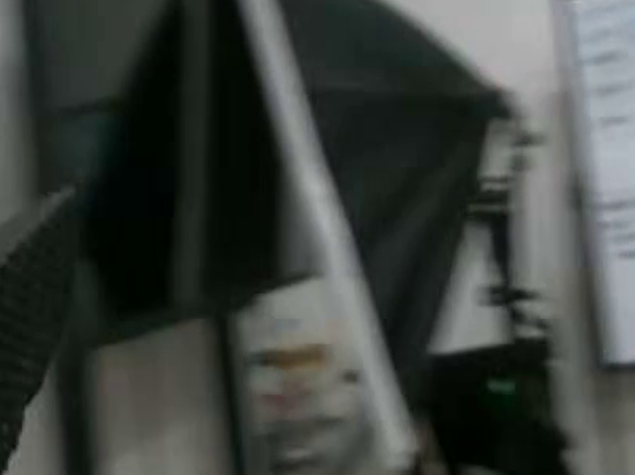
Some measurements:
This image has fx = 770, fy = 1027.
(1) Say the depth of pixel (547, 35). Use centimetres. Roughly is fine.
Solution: Around 252 centimetres.
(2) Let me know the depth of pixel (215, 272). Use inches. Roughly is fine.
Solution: Around 42 inches.
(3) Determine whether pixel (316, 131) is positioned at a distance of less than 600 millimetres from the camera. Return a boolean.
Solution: False
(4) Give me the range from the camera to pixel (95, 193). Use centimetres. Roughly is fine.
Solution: Around 83 centimetres.
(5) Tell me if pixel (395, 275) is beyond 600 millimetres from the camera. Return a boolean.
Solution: True
